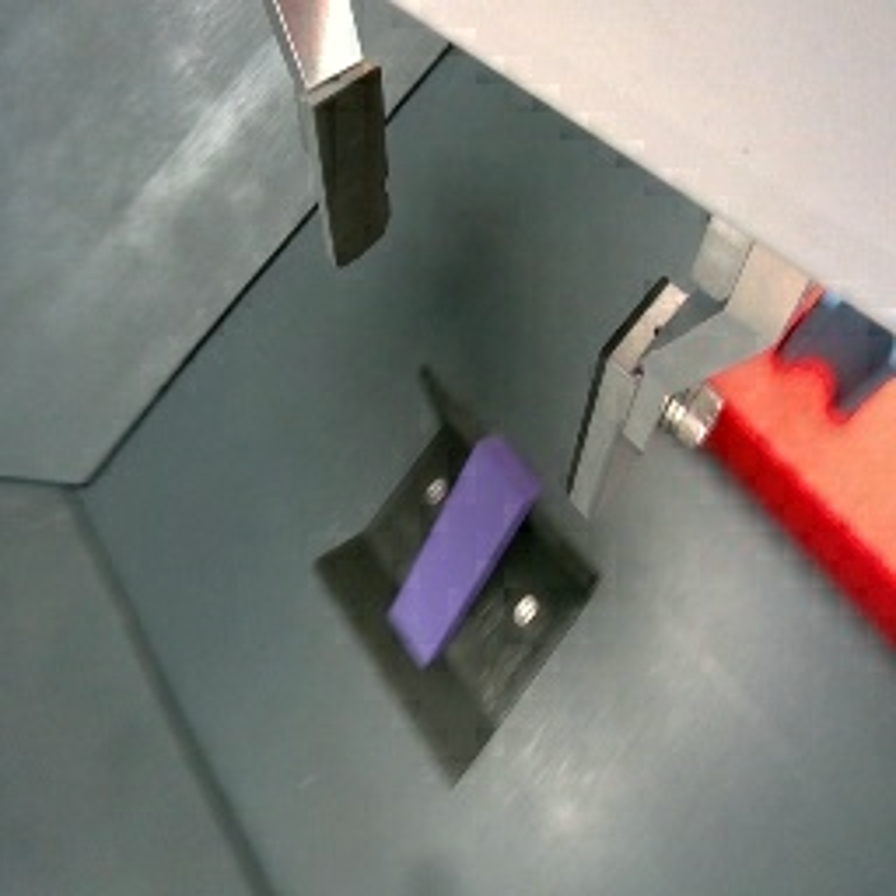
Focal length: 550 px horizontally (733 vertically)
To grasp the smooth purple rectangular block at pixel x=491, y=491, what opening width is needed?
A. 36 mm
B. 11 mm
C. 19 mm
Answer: A. 36 mm
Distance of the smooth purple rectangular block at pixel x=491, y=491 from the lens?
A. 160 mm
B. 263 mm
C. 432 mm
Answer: B. 263 mm
